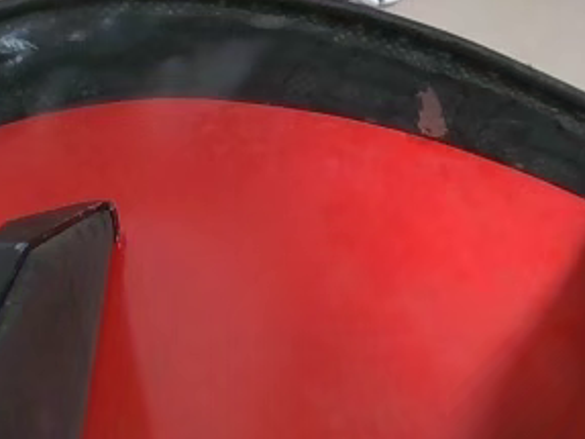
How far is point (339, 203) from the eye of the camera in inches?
4.34

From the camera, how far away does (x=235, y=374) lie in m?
0.10

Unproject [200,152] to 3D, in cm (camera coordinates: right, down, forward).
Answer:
(-1.3, -1.0, 11.4)

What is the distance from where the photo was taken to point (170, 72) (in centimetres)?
11.9

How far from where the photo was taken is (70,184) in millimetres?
112

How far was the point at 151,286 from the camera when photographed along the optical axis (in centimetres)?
10.5

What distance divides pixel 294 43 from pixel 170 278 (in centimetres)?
3.9

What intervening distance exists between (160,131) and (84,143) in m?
0.01

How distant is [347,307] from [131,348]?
0.089 ft

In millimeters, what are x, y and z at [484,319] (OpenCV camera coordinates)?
(24, 13, 102)

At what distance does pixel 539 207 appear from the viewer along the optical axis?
0.359ft

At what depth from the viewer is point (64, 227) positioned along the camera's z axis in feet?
0.30

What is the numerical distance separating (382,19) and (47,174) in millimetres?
53

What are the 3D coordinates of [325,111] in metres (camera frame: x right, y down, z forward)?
(0.005, -0.016, 0.117)

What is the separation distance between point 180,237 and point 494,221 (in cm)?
4.2

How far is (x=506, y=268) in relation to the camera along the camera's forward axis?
0.345 feet

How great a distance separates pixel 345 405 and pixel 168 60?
5.6cm

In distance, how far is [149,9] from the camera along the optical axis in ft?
0.39
